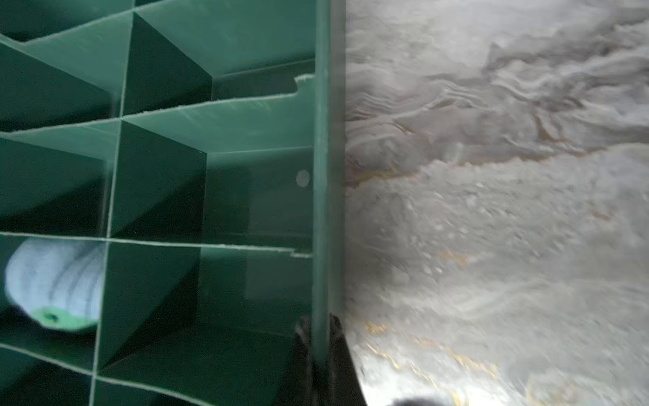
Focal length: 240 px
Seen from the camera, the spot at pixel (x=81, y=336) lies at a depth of 14.7 cm.
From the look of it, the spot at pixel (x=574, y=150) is 12.8 cm from the camera.
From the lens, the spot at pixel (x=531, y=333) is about 12.9 cm away.
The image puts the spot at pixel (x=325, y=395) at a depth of 7.3 cm.
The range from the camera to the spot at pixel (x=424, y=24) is 15.2 cm.
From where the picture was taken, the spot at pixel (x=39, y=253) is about 14.3 cm away.
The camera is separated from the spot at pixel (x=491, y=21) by 14.2 cm.
